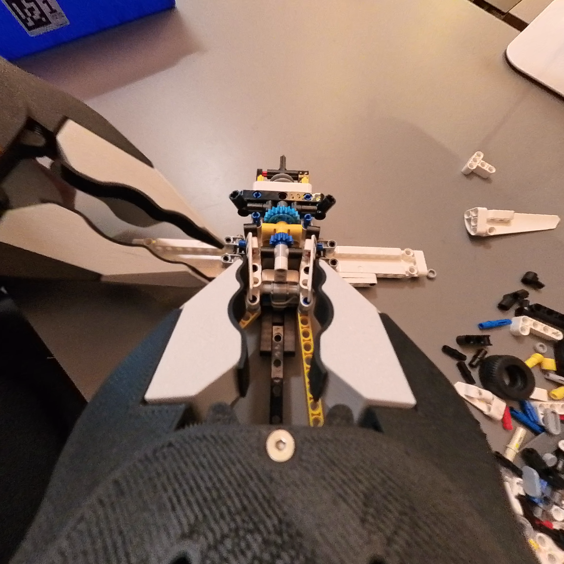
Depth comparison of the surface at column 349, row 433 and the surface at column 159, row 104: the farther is the surface at column 159, row 104.
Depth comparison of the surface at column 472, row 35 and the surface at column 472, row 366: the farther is the surface at column 472, row 35.
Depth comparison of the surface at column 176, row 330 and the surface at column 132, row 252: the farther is the surface at column 132, row 252.
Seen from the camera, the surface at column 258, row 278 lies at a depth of 135 millimeters.
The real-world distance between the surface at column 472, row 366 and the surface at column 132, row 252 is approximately 242 millimeters.
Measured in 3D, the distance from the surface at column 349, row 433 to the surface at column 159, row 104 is 310 millimeters.
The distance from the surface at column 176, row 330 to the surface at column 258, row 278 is 60 millimeters.
